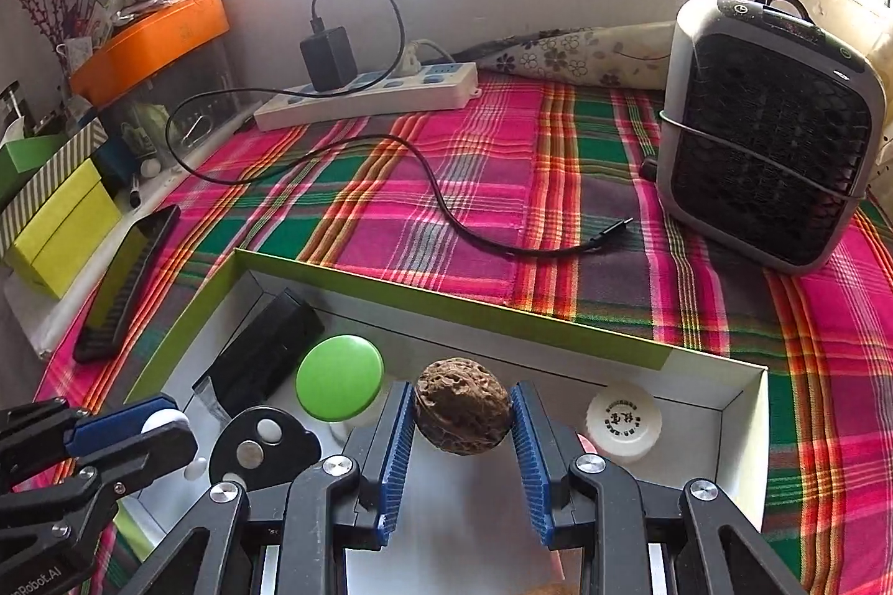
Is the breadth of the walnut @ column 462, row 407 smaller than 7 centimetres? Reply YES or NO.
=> YES
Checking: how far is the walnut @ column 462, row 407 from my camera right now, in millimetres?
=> about 105 millimetres
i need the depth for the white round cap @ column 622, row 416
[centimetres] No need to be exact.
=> about 11 centimetres
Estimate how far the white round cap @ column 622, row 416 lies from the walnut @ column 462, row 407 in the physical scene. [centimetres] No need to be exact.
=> about 5 centimetres
